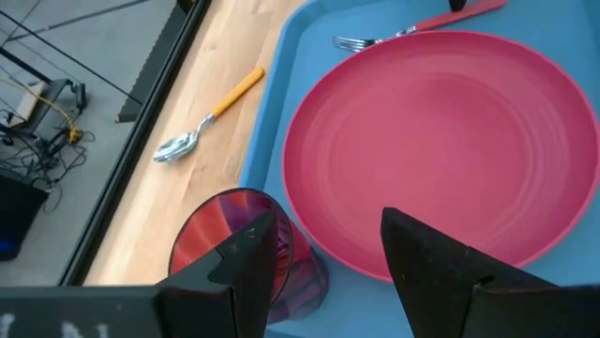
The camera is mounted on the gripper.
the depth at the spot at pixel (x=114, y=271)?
around 15 in

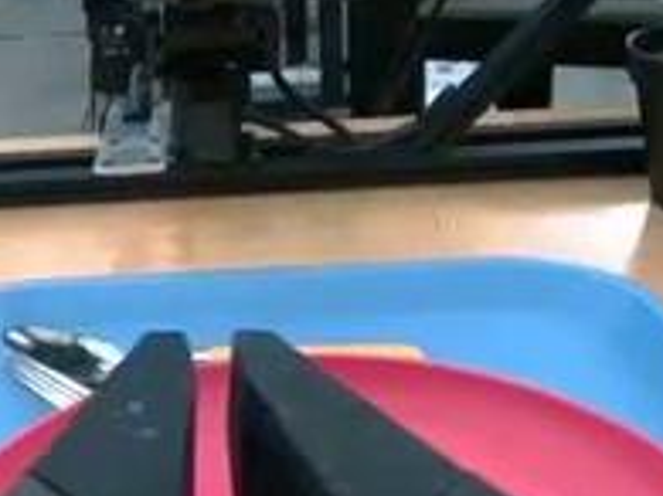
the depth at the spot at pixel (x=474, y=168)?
around 31 in

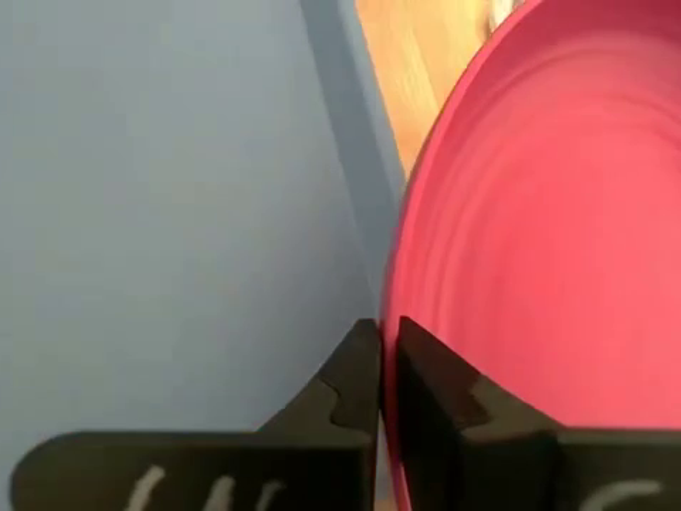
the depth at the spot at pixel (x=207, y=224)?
around 7 in

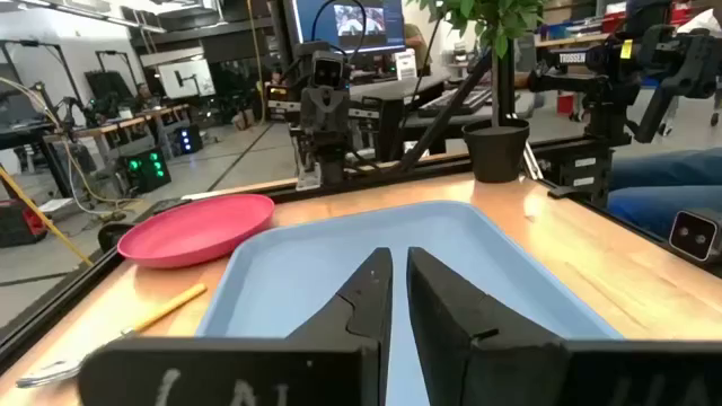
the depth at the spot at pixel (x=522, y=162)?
around 28 in

